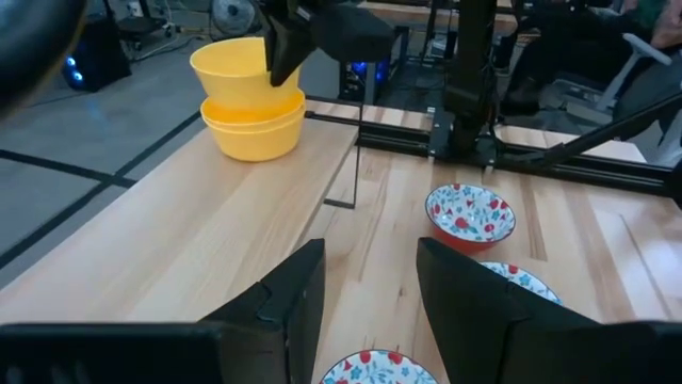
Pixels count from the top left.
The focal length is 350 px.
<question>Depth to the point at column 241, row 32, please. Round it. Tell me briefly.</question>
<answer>It's roughly 379 cm from the lens.</answer>
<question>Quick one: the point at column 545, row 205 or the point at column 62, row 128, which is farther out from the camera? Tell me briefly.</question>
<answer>The point at column 62, row 128 is further.</answer>
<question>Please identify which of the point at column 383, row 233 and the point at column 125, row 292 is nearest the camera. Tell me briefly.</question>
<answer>The point at column 125, row 292 is closer.</answer>
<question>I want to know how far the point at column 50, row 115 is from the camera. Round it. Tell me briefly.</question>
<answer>Looks like 249 cm.</answer>
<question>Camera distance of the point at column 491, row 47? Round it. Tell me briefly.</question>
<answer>Approximately 51 cm.</answer>
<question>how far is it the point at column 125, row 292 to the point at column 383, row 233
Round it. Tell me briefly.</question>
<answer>I'd say 34 cm.</answer>
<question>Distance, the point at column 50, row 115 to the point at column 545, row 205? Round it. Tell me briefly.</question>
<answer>They're about 319 cm apart.</answer>
